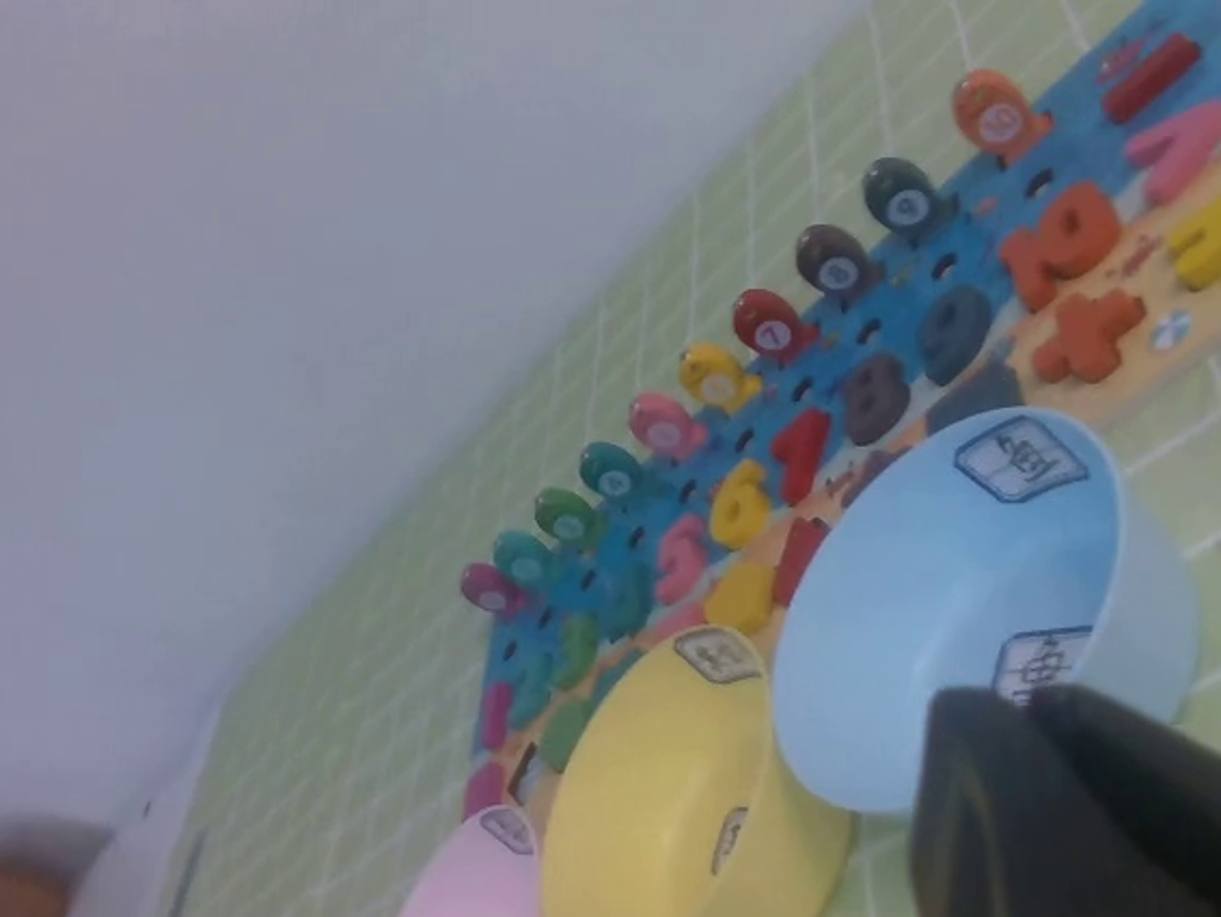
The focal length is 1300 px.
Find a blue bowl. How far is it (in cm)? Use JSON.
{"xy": [920, 585], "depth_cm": 40.5}
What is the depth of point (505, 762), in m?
0.635
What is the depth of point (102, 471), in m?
1.037
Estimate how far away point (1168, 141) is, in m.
0.417
